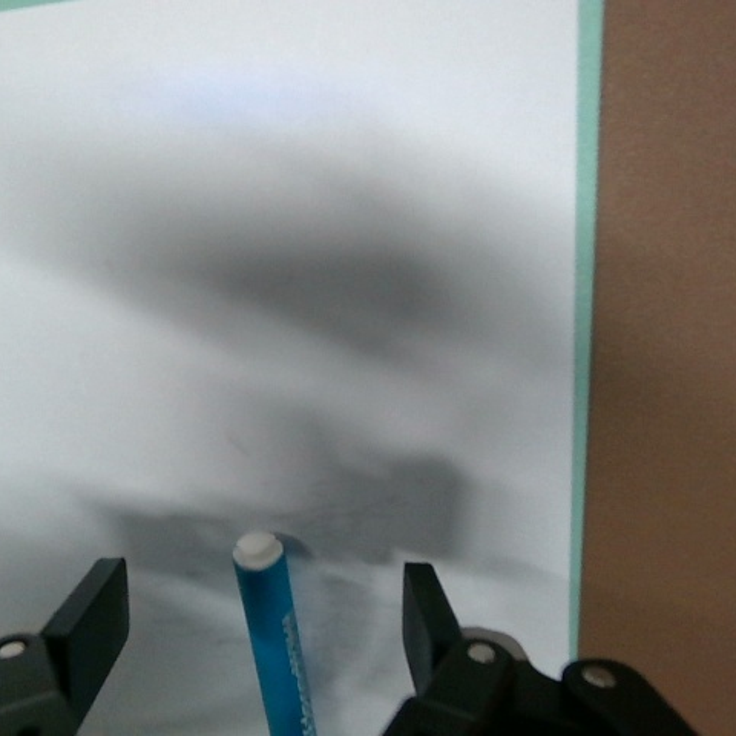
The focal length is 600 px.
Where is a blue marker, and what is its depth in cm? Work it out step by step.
Pixel: (272, 638)
Opposite edges: (250, 640), (298, 630)
Apparent size = √((298 - 250)² + (640 - 630)²) = 49 px
Actual size ≈ 1.5 cm
Depth = focal length · actual size / apparent size = 600 · 1.5 / 49 = 18.4 cm
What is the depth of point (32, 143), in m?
0.155
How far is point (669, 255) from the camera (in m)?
0.154
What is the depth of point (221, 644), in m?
0.197
